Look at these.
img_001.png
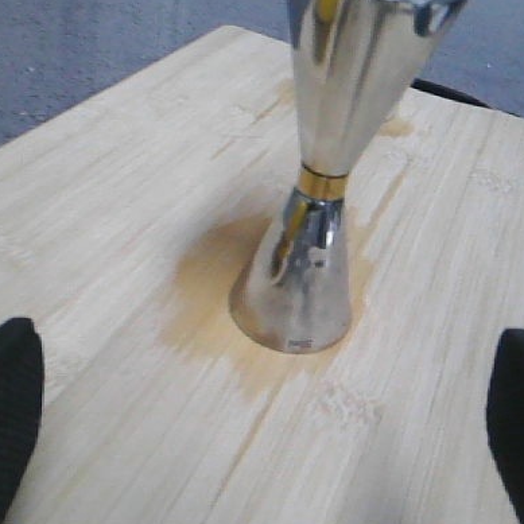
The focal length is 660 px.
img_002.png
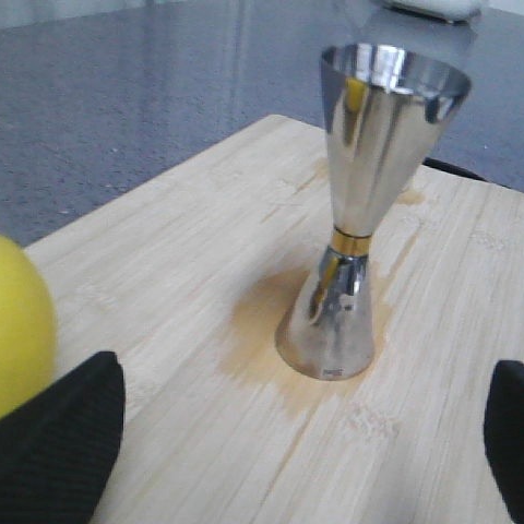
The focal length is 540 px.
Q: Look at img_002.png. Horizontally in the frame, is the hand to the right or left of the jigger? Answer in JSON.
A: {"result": "left"}
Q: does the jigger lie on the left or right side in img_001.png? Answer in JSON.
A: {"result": "right"}
